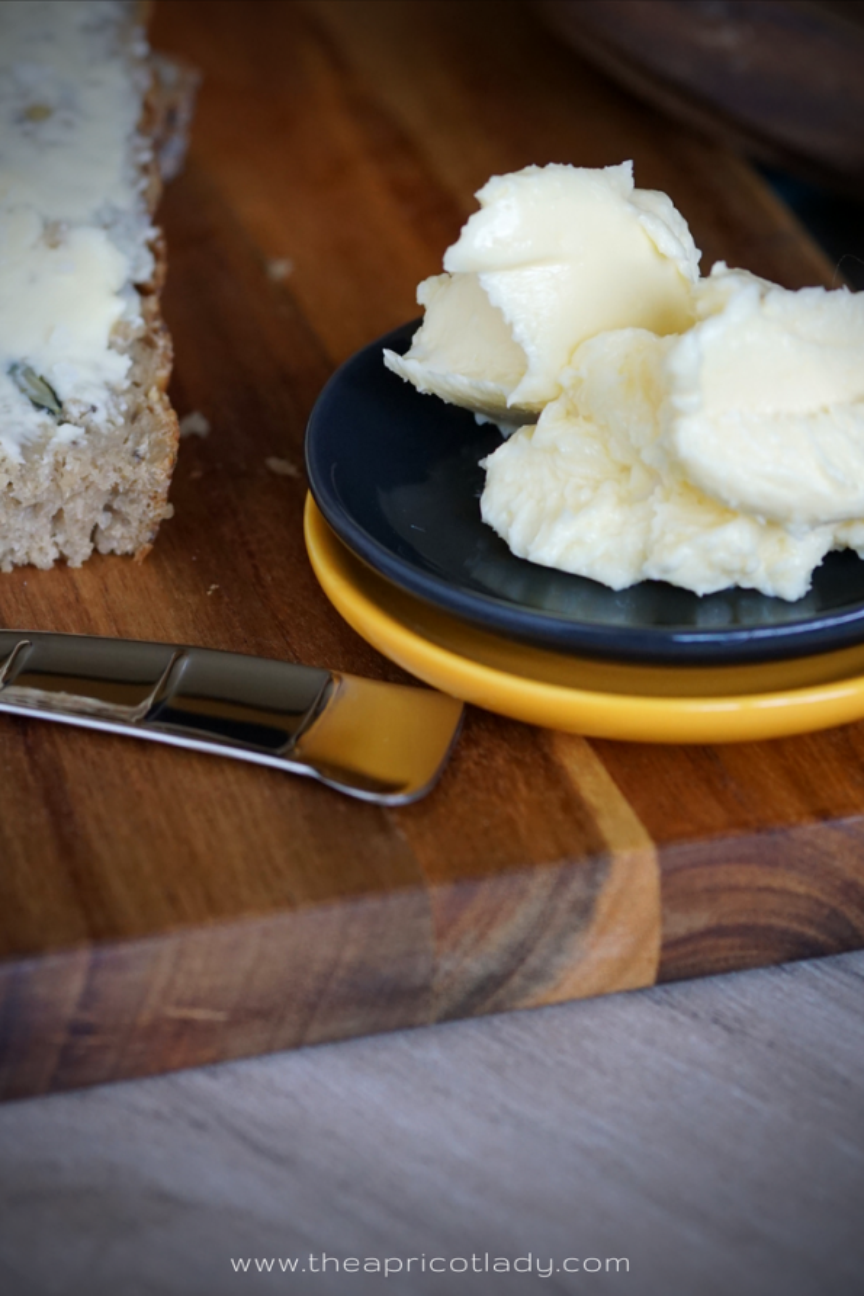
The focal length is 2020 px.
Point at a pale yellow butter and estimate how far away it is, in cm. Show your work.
Location: (548, 285)
Opposite edges: (408, 381), (670, 201)
Size in pixels = √((670 − 408)² + (381 − 201)²) = 318 px
True size ≈ 4.5 cm
Distance from the camera = focal length × true size / size in pixels = 2020 × 4.5 / 318 = 28.6 cm
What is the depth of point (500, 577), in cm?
27.8
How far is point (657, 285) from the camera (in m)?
0.288
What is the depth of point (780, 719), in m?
0.269
